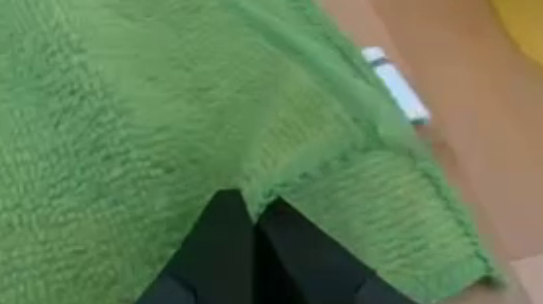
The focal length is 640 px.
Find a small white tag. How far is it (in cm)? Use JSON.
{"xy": [397, 88], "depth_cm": 15.0}
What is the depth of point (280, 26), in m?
0.148
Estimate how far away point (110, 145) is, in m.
0.124
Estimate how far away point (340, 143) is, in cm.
13.4
